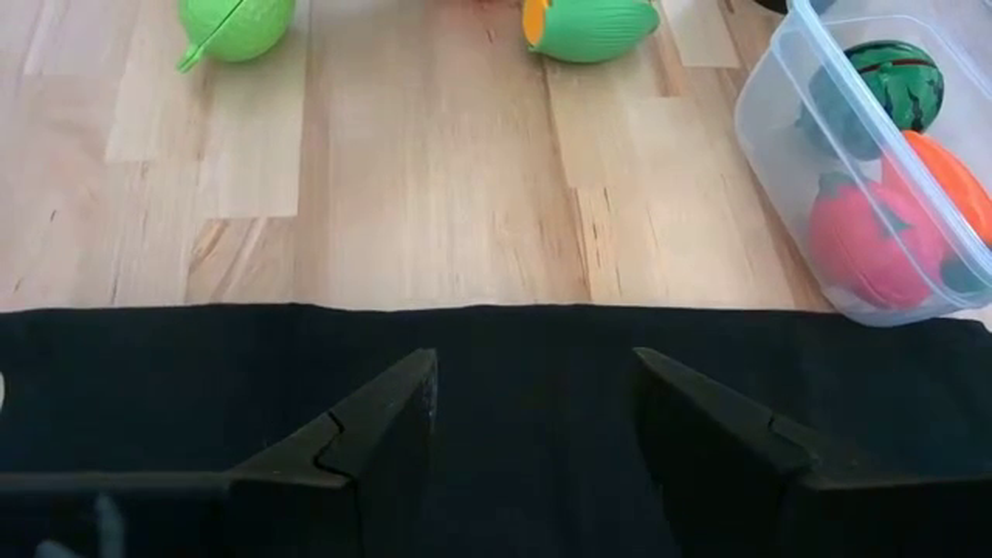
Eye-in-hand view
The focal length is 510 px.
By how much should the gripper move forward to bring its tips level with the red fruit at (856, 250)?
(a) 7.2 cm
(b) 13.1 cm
(b) 13.1 cm
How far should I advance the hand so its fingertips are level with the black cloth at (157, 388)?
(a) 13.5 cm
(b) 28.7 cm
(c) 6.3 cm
(c) 6.3 cm
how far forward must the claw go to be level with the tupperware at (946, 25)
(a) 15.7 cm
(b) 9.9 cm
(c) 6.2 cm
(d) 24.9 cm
(d) 24.9 cm
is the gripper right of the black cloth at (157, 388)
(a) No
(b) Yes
(b) Yes
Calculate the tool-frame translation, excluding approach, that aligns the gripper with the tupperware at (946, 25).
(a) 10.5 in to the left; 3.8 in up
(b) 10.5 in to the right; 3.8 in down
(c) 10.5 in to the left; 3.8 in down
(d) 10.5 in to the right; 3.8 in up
(d) 10.5 in to the right; 3.8 in up
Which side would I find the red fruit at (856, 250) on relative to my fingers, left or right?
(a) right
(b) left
(a) right
